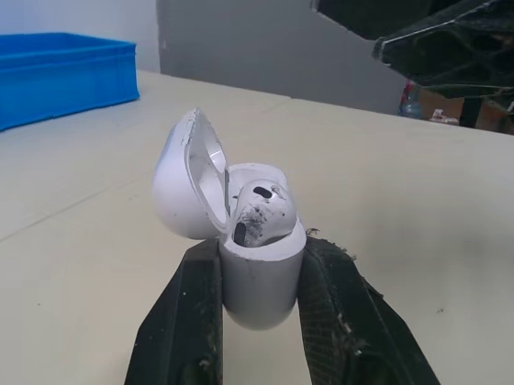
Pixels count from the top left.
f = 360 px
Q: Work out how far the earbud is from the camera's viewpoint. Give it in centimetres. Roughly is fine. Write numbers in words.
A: Eight centimetres.
